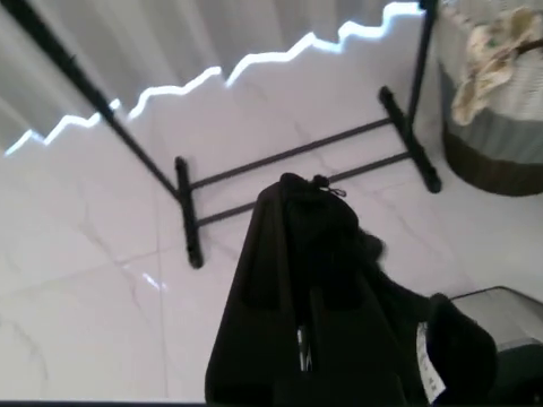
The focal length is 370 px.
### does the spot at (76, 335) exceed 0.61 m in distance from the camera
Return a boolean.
True

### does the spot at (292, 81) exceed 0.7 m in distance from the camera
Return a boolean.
True

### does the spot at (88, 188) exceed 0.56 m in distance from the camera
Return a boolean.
True

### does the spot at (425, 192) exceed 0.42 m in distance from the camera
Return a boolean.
True

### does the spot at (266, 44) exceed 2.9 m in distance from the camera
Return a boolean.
False

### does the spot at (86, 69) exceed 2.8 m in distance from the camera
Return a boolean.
False

